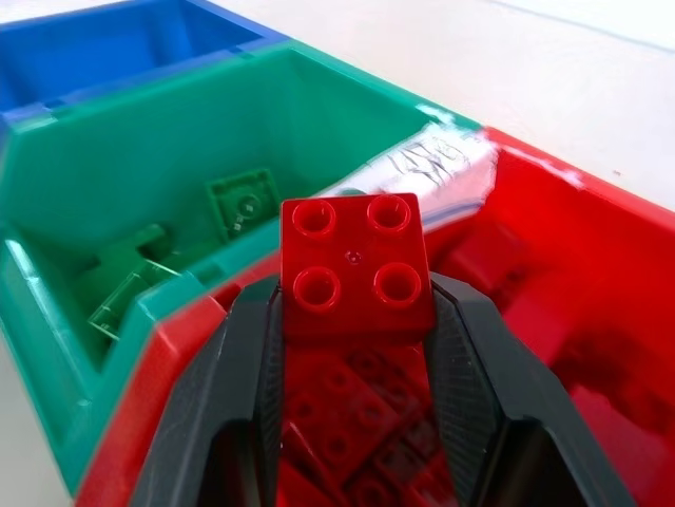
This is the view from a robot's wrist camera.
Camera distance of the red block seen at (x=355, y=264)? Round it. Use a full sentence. From the viewpoint of this photo, the red block seen at (x=355, y=264) is 0.09 m away.
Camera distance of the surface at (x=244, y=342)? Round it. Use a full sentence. From the viewpoint of this photo, the surface at (x=244, y=342) is 0.07 m away.
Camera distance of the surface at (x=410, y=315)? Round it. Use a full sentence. From the viewpoint of this photo, the surface at (x=410, y=315) is 0.08 m away.
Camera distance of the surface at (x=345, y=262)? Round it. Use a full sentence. From the viewpoint of this photo, the surface at (x=345, y=262) is 0.09 m away.
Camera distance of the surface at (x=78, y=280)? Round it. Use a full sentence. From the viewpoint of this photo, the surface at (x=78, y=280) is 0.19 m away.
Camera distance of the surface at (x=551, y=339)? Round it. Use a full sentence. From the viewpoint of this photo, the surface at (x=551, y=339) is 0.14 m away.
